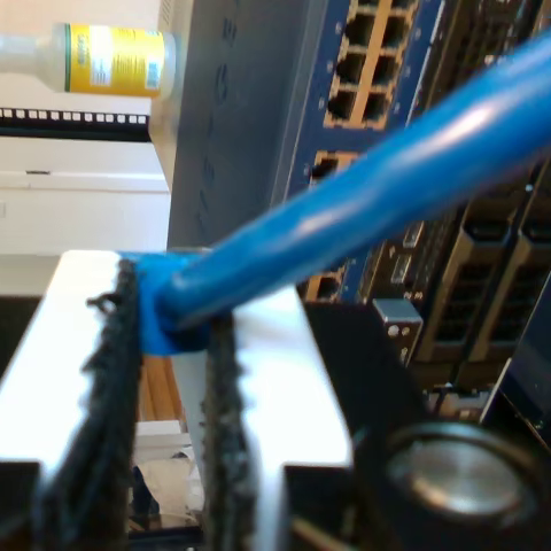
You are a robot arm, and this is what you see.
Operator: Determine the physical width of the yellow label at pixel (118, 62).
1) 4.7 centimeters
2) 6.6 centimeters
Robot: 2)
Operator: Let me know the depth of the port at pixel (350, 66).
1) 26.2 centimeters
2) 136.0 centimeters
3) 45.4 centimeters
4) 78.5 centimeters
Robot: 1)
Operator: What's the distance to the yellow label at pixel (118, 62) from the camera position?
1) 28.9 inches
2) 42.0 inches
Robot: 1)
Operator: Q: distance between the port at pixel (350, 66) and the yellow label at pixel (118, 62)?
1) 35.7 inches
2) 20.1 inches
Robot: 2)
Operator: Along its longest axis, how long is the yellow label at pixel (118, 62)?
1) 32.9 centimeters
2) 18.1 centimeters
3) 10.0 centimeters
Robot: 3)
